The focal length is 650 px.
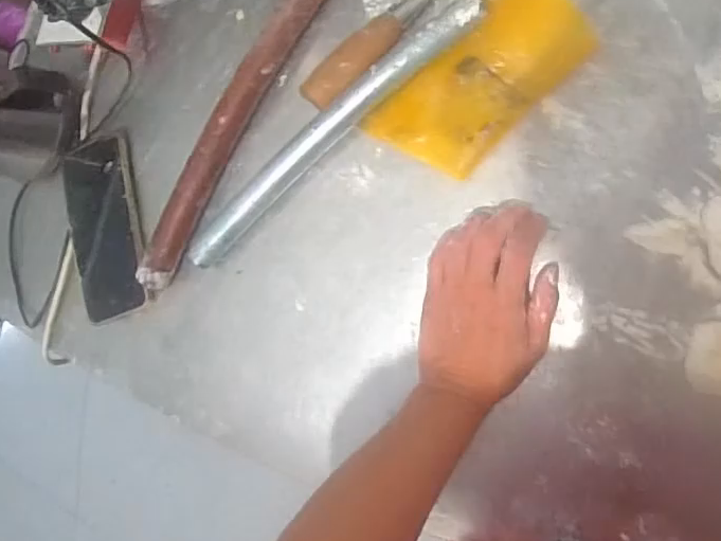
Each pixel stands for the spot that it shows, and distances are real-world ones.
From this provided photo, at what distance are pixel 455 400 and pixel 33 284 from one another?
434 mm

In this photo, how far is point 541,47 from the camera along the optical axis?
1.476 feet

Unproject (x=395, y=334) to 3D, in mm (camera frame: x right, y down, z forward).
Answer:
(27, 49, 504)

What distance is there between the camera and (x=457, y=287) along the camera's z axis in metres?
0.443

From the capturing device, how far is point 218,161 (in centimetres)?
51.5

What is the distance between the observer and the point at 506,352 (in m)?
0.428

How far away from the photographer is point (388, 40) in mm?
462

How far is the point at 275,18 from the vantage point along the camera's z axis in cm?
48.9

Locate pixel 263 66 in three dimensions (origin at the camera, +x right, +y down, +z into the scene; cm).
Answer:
(-8.5, -15.7, 49.6)

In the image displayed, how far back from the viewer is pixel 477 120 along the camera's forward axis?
18.12 inches

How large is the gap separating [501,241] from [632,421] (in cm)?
17.0

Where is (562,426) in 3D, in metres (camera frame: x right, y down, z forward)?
(0.149, 0.117, 0.460)

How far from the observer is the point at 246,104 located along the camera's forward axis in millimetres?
506

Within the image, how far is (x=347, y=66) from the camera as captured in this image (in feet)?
1.541
